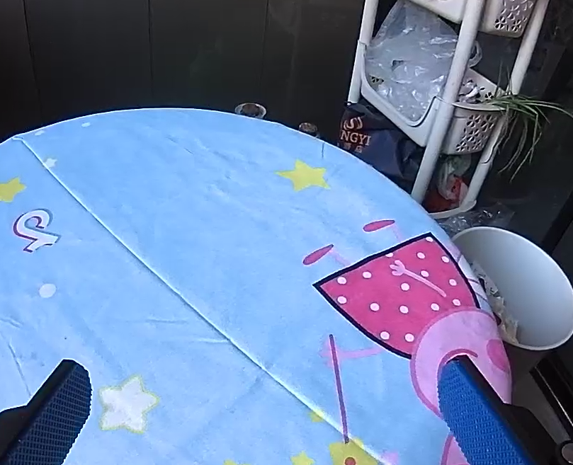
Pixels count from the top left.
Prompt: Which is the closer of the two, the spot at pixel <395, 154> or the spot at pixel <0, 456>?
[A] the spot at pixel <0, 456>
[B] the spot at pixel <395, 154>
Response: [A] the spot at pixel <0, 456>

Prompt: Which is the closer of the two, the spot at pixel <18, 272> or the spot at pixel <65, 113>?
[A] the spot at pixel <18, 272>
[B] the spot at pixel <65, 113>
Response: [A] the spot at pixel <18, 272>

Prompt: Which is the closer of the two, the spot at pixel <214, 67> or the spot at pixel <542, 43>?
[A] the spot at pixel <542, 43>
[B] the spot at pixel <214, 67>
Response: [A] the spot at pixel <542, 43>

